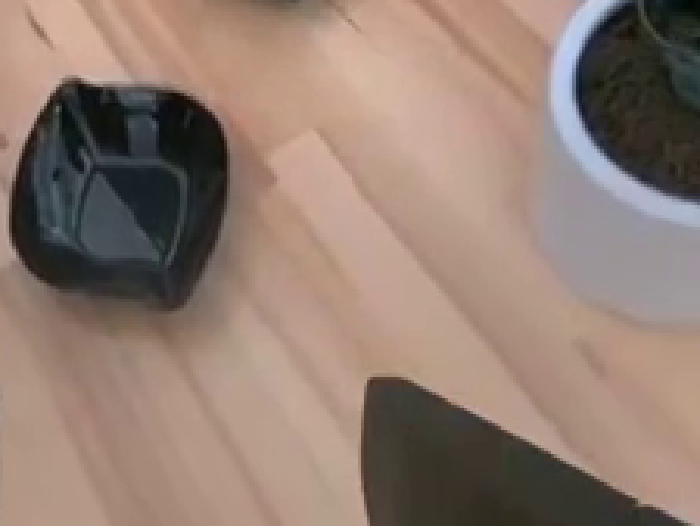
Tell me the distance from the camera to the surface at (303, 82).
Estimated at 413 millimetres.
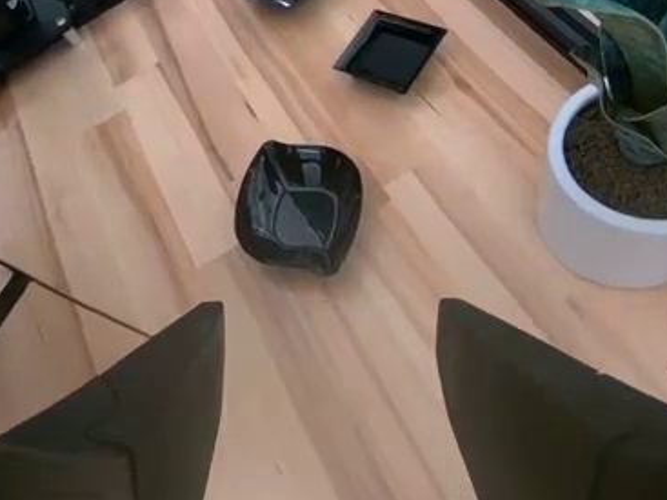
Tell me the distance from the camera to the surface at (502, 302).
Estimated at 354 millimetres.
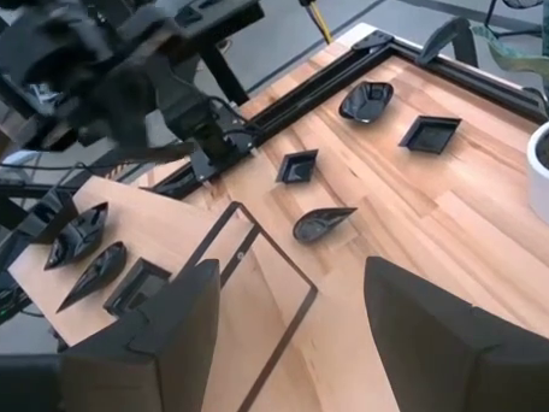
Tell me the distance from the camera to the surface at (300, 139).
Estimated at 690 millimetres.
